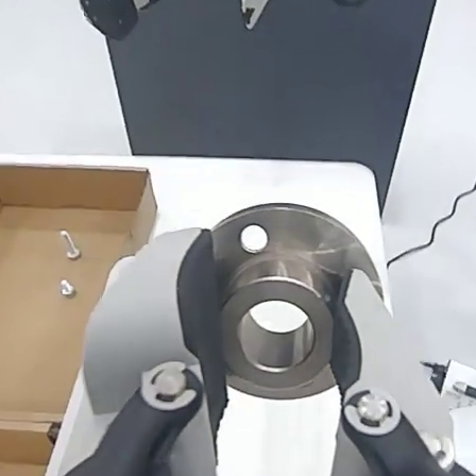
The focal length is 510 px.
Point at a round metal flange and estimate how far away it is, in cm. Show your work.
Position in the image: (275, 253)
Edges: (291, 205), (308, 395)
Size in pixels = √((308 − 291)² + (395 − 205)²) = 191 px
Actual size ≈ 5.0 cm
Depth = focal length × actual size / size in pixels = 510 × 5.0 / 191 = 13.4 cm
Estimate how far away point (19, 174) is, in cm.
62.1
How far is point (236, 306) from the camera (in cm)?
12.7
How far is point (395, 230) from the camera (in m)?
1.640
